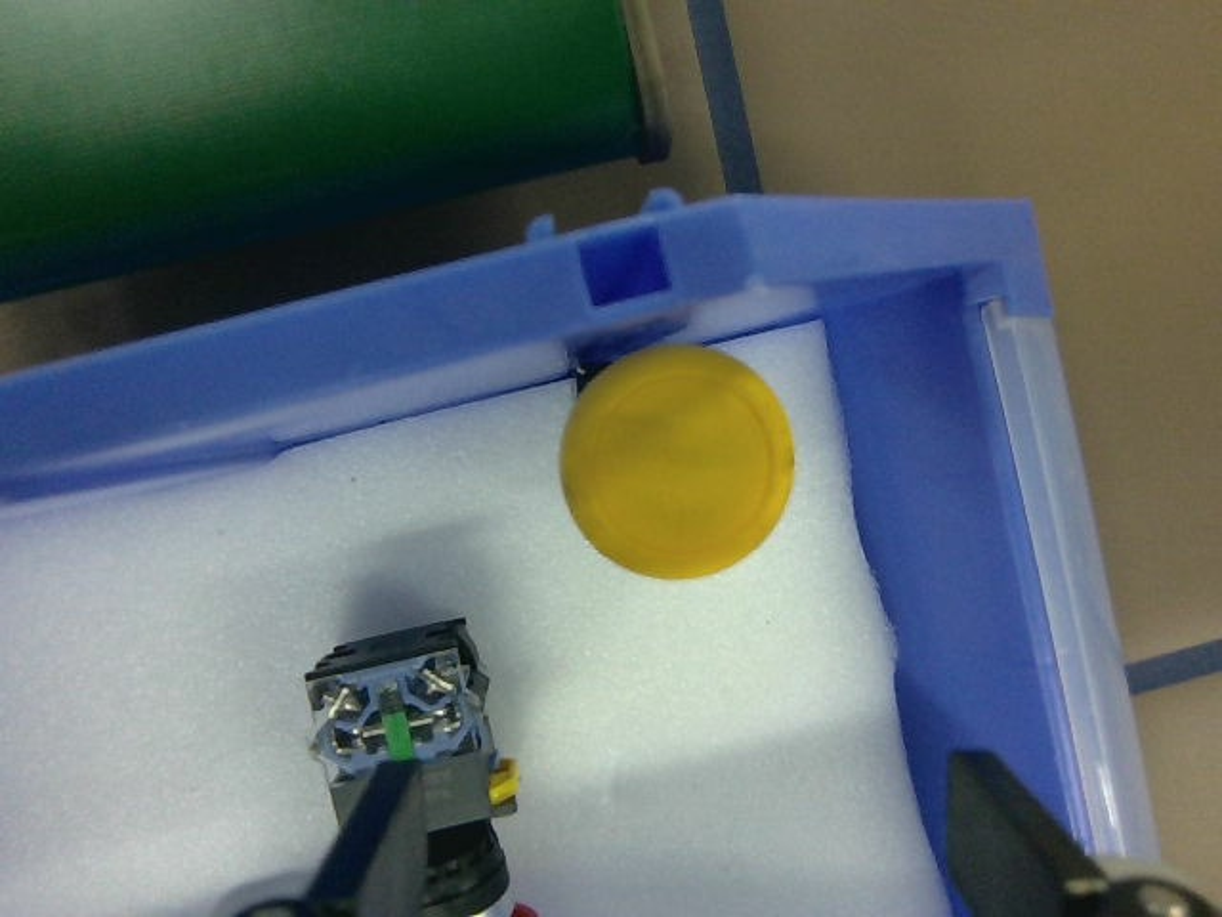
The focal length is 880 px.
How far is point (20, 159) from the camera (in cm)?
16.5
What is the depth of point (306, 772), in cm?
21.8
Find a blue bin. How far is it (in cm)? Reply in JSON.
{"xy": [482, 339], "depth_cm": 10.7}
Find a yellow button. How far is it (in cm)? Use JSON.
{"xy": [676, 449], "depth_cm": 14.9}
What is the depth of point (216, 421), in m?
0.106
